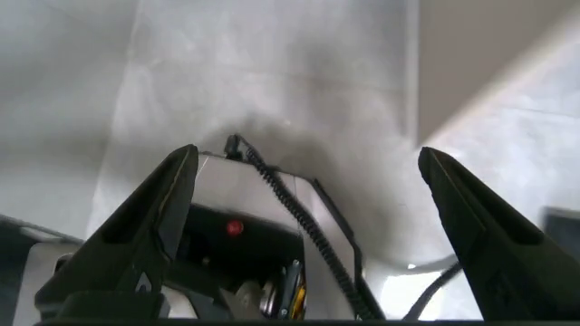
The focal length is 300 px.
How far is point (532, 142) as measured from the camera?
0.594 metres

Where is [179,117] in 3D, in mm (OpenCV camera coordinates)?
(-324, -136, 882)

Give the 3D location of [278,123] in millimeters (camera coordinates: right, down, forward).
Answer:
(-26, -103, 781)

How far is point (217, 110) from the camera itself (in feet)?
2.779

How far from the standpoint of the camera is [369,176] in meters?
0.689

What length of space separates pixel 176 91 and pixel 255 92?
26.3 centimetres

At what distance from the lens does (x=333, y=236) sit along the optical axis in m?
0.481

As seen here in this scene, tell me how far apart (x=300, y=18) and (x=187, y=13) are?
1.230ft

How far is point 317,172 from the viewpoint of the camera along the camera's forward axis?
730 millimetres

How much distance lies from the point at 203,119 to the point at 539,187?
811mm

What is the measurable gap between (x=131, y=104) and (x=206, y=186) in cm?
58.8

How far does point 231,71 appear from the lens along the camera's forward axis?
847 mm

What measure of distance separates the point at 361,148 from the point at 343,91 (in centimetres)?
15.1

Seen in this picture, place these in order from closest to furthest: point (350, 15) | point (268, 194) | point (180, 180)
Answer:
point (180, 180) < point (268, 194) < point (350, 15)

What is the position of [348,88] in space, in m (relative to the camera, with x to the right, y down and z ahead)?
(0.148, -0.184, 0.729)

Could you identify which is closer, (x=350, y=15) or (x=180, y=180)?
(x=180, y=180)

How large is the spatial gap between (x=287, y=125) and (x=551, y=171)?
0.566 m

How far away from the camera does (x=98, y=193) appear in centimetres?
94.9

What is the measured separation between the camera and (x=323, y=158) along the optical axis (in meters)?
0.729

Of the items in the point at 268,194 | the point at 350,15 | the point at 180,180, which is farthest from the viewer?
the point at 350,15

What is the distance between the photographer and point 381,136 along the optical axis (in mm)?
691

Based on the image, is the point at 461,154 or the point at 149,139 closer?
the point at 461,154

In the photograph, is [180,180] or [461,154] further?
[461,154]
